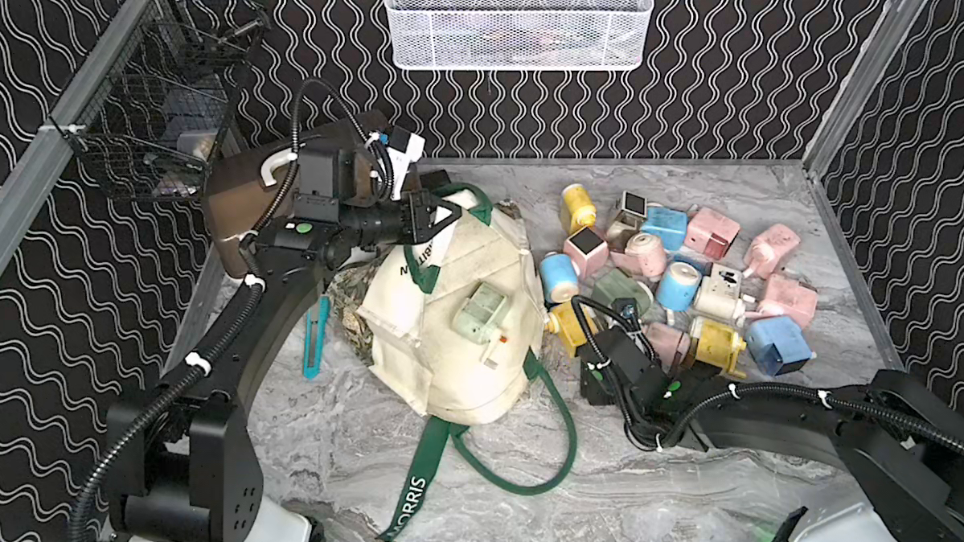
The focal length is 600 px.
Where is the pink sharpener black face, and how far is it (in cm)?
(588, 248), 99.8 cm
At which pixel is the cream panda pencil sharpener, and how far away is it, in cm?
(718, 296), 98.1 cm
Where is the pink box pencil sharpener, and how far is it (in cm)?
(711, 233), 105.4 cm
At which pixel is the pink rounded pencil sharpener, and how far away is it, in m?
(772, 249), 1.000 m
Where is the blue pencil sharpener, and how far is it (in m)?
(670, 225), 1.058 m
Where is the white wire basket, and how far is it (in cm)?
(605, 25), 88.3 cm
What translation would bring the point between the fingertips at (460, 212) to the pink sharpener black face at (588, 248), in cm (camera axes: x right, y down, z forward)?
20.1, 5.6, 19.2
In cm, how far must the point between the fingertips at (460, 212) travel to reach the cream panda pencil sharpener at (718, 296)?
46.7
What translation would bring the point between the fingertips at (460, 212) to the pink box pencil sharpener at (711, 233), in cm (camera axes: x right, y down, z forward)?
42.7, 3.2, 24.9
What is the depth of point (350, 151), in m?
0.663
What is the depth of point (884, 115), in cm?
105.3
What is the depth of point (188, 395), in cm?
44.8
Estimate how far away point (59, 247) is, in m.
0.745
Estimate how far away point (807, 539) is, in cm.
62.4
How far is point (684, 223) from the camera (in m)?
1.065
